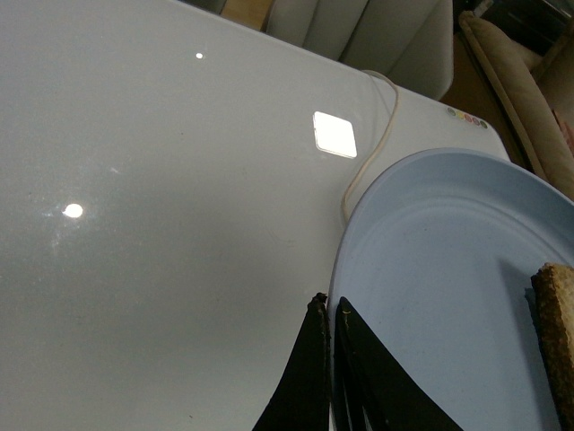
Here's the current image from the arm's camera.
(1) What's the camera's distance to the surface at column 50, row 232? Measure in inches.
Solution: The camera is 12.8 inches from the surface at column 50, row 232.
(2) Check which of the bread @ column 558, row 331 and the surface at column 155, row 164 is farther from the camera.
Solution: The surface at column 155, row 164 is the more distant one.
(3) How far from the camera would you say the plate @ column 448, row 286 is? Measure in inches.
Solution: Looks like 5.7 inches.
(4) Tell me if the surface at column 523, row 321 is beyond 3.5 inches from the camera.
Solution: yes
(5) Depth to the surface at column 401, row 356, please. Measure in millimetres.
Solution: I'd say 120 millimetres.
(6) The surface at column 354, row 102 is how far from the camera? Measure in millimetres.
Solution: Its depth is about 642 millimetres.
